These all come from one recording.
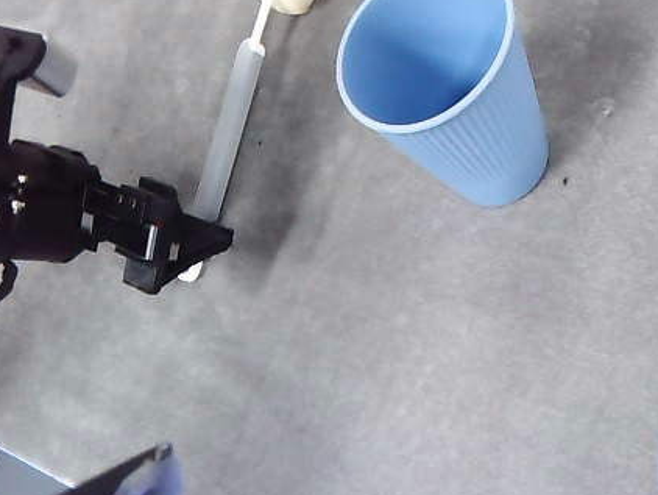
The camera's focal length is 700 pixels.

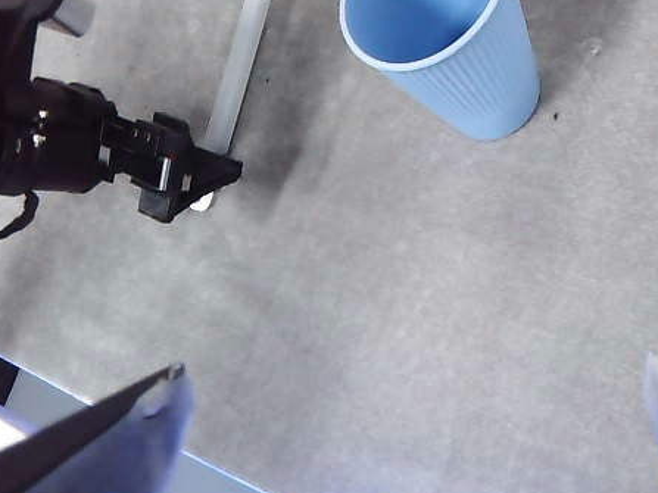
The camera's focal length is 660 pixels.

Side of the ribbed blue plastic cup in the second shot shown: right.
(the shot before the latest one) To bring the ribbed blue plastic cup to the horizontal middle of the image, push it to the left.
